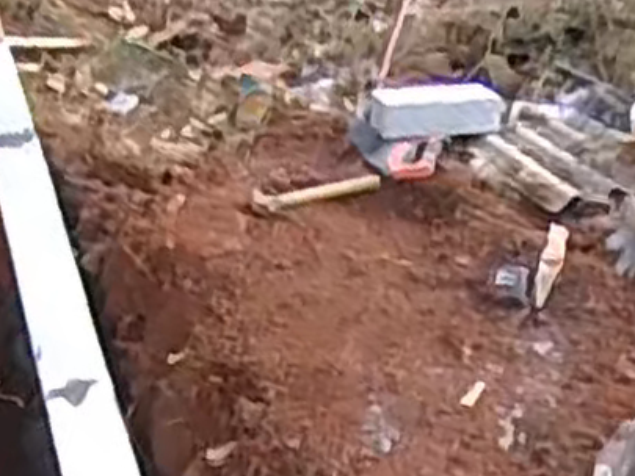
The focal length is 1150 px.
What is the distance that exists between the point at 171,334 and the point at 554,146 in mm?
851

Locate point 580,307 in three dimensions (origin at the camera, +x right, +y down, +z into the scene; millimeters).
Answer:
(415, 110, 1803)

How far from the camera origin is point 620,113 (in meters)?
2.394

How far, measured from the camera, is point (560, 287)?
1.840 metres

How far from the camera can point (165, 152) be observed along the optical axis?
2.722 meters

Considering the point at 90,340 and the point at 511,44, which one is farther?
the point at 511,44

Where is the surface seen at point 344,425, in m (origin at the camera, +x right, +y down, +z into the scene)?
(0.040, 0.279, 1.711)

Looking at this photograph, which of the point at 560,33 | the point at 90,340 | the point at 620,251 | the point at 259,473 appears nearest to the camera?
the point at 259,473

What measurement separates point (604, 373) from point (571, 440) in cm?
13.0

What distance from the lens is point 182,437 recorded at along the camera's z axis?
1839mm

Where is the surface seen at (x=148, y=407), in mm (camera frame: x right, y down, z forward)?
(-281, 283, 1924)

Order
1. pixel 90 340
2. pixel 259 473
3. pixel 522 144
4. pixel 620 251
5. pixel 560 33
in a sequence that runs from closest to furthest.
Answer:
1. pixel 259 473
2. pixel 620 251
3. pixel 90 340
4. pixel 522 144
5. pixel 560 33

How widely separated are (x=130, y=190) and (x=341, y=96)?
0.676m

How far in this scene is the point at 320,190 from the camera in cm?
225.9

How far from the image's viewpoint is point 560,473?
155.5 cm

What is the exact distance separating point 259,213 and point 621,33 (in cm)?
100.2

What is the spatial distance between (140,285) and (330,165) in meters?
0.519

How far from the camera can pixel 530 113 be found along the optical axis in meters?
2.482

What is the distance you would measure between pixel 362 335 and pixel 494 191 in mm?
467

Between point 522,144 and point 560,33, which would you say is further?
point 560,33

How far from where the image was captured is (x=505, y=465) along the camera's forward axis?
1.587m

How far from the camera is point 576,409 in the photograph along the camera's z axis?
163.7 centimetres

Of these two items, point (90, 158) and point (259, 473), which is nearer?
point (259, 473)
